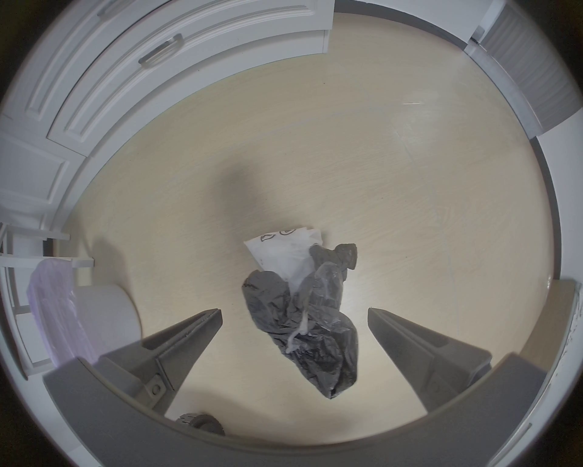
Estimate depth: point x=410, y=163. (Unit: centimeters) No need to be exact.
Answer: 26 cm
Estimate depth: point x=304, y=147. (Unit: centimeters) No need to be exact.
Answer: 27 cm
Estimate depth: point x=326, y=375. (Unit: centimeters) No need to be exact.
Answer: 9 cm
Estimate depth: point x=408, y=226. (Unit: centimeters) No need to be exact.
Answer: 25 cm
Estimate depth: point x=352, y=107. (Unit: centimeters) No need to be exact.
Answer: 27 cm
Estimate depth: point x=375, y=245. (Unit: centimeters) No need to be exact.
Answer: 25 cm
